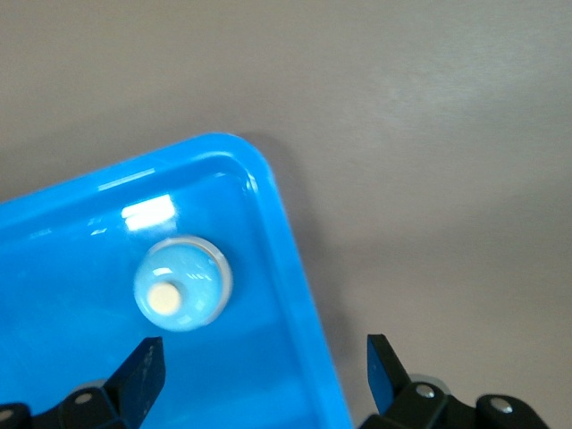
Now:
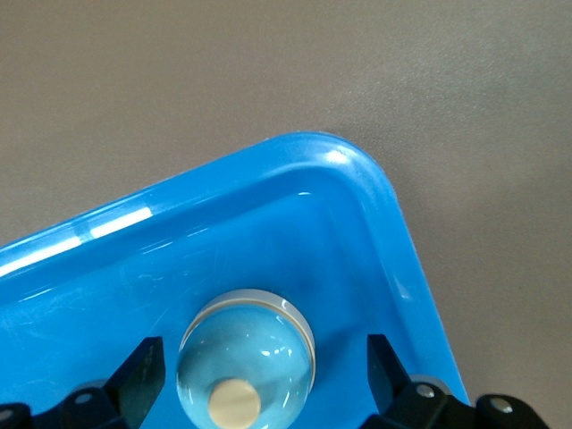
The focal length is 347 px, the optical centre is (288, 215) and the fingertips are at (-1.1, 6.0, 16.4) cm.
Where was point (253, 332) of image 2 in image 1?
[186, 260]
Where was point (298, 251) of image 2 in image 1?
[223, 213]
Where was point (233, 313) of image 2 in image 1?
[177, 248]
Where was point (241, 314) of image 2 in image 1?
[182, 249]
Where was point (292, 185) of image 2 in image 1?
[216, 167]
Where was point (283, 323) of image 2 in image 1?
[206, 256]
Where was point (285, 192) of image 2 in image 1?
[209, 172]
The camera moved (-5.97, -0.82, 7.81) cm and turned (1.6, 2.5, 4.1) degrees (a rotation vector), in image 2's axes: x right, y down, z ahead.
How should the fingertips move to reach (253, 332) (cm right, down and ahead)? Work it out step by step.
Same point in image 1: (186, 260)
Lens distortion: small
With the camera's turn undone = (186, 260) rotated by (-1.6, -2.5, -4.1) degrees = (173, 278)
Disparity in x = 173 - 253 = -80 px
Pixels from centre = 173 - 288 = -115 px
Depth = (focal length * move right - pixels from centre * move ahead) / disparity = (347 * (-5.97) - (-115) * 7.81) / (-80) = (-2071.59 - (-898.15)) / (-80) = -1173.44 / (-80) = 14.7 cm
Right of the camera = (x - centre x) * depth / focal length = (253 - 288) * 14.7 / 347 = -1.5 cm
Down from the camera = (y - centre y) * depth / focal length = (332 - 215) * 14.7 / 347 = 5.0 cm
From the fingertips = (right, down, depth) - fingertips = (-1.5, 5.0, 14.7) - (-1.1, 6.0, 16.4) = (-0.4, -1.0, -1.7) cm
Would closing now pinch that exact spot? maybe
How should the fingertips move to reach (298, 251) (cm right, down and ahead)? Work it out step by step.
Same point in image 1: (223, 213)
Lens distortion: small
With the camera's turn undone = (223, 213) rotated by (-1.6, -2.5, -4.1) degrees = (208, 228)
Disparity in x = 208 - 298 = -90 px
Pixels from centre = 208 - 288 = -80 px
Depth = (focal length * move right - pixels from centre * move ahead) / disparity = (347 * (-5.97) - (-80) * 7.81) / (-90) = (-2071.59 - (-624.8)) / (-90) = -1446.79 / (-90) = 16.1 cm
Right of the camera = (x - centre x) * depth / focal length = (298 - 288) * 16.1 / 347 = 0.5 cm
Down from the camera = (y - centre y) * depth / focal length = (251 - 215) * 16.1 / 347 = 1.7 cm
From the fingertips = (right, down, depth) - fingertips = (0.5, 1.7, 16.1) - (-1.1, 6.0, 16.4) = (1.6, -4.3, -0.3) cm
Would closing now pinch that exact spot? no
